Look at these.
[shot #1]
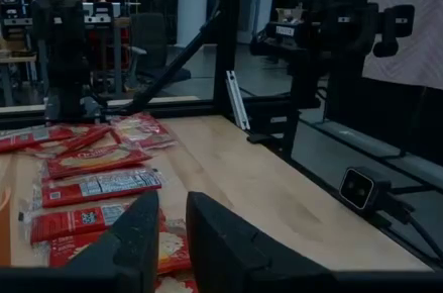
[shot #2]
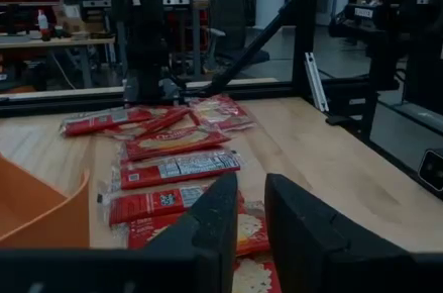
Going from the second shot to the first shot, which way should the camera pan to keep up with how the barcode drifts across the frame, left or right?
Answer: left
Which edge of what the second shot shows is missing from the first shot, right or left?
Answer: left
